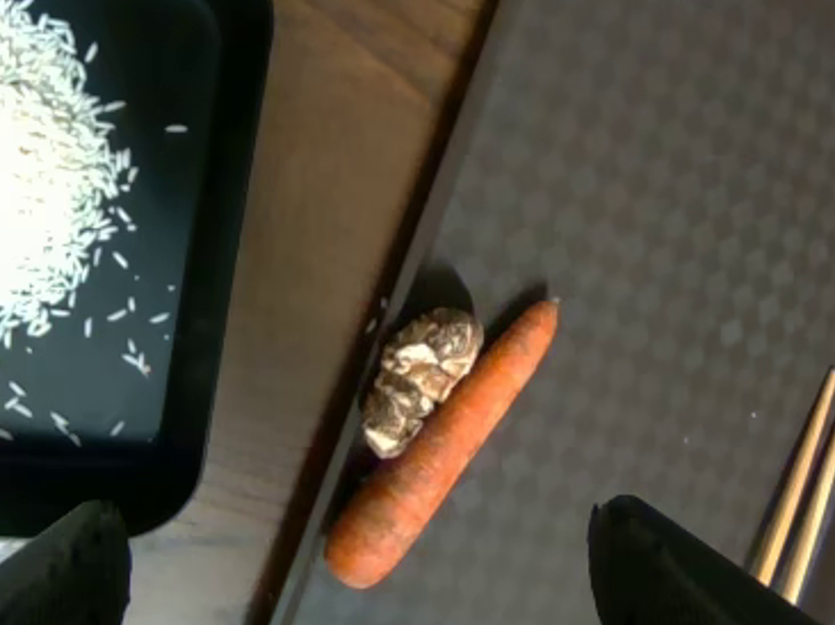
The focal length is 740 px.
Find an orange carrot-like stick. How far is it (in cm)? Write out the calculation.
Location: (393, 505)
Opposite edges: (340, 577), (547, 302)
Apparent size = √((547 − 340)² + (577 − 302)²) = 344 px
Actual size ≈ 13.1 cm
Distance = focal length × actual size ÷ apparent size = 740 × 13.1 ÷ 344 = 28.2 cm
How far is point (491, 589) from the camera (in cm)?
31.9
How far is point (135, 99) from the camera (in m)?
0.25
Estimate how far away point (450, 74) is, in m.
0.29
